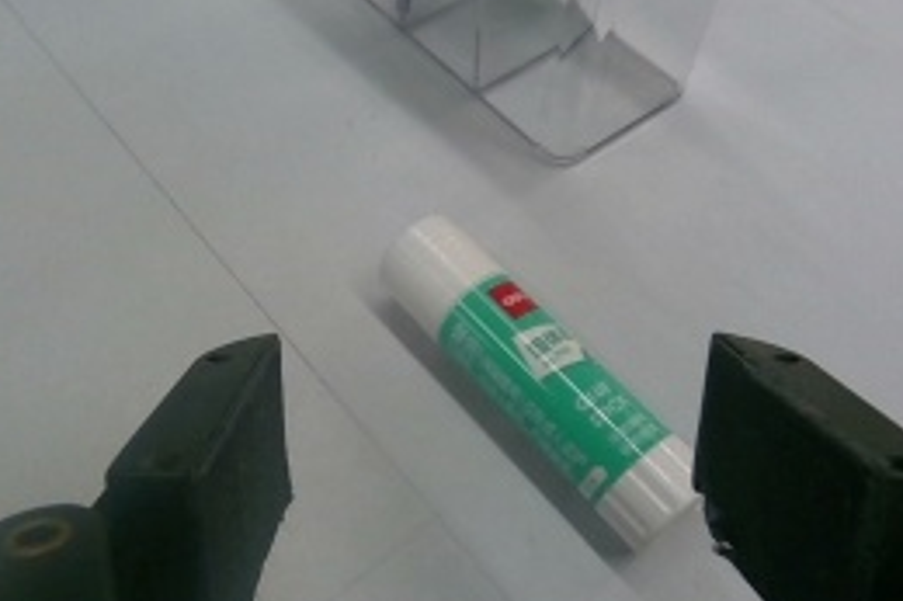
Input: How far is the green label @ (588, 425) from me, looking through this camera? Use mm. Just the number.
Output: 169
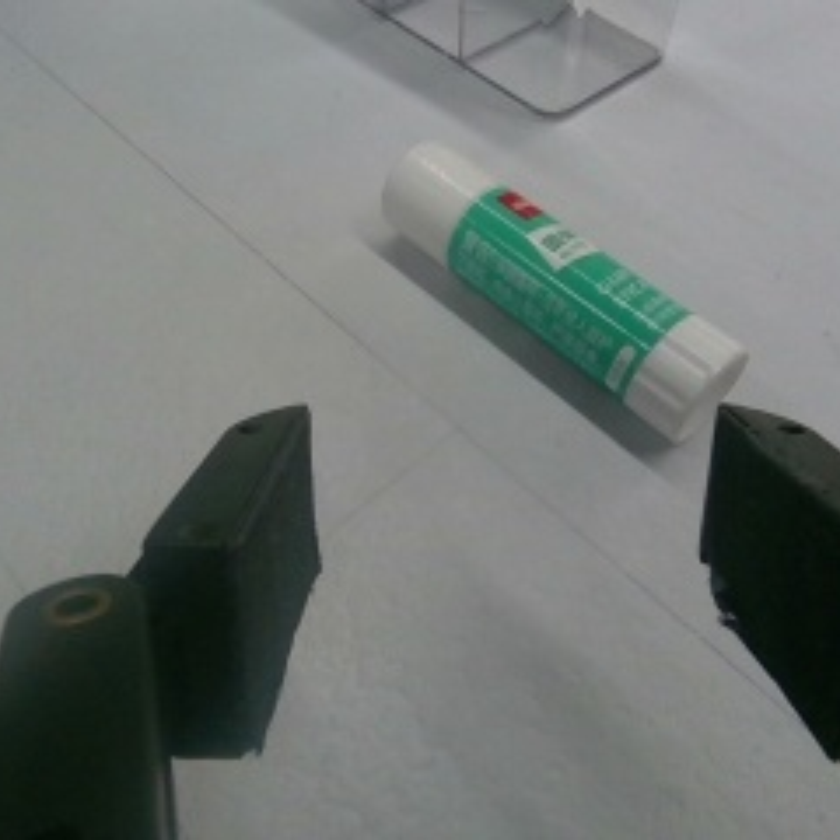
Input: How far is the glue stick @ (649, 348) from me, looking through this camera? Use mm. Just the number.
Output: 161
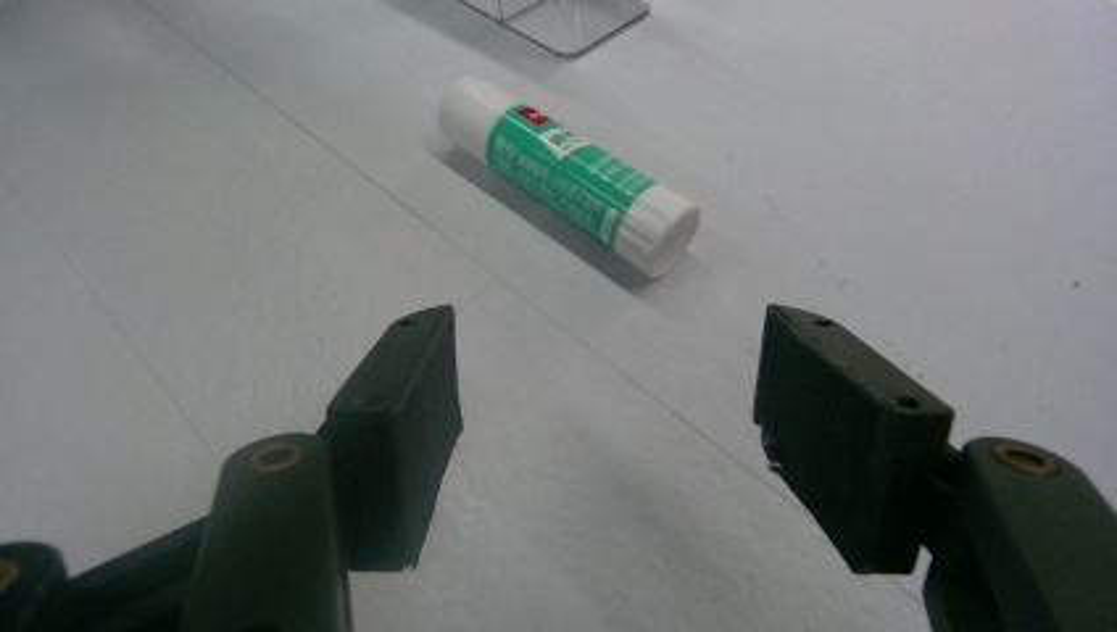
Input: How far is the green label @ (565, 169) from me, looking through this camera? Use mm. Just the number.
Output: 177
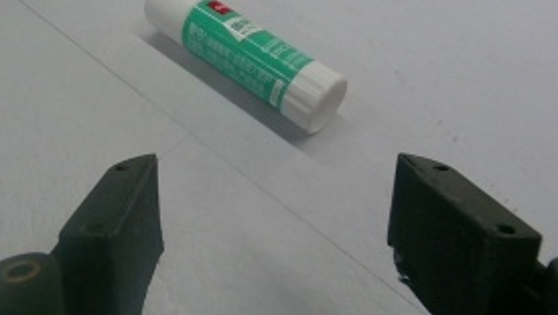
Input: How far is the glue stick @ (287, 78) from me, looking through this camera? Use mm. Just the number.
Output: 168
